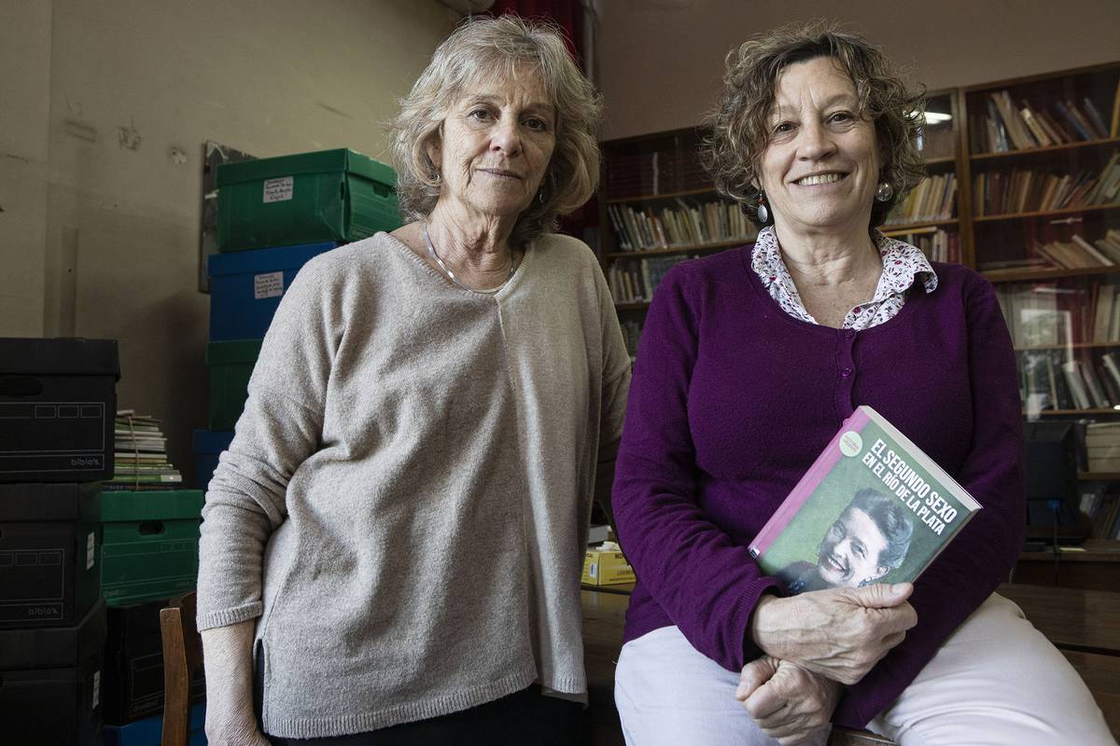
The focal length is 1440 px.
the green plastic crate @ (304, 200) len (cm): 40
which farther the blue plastic crate @ (253, 286) or the black archive box @ (136, 666): blue plastic crate
the black archive box @ (136, 666) to the blue plastic crate @ (253, 286) straight line (cm): 90
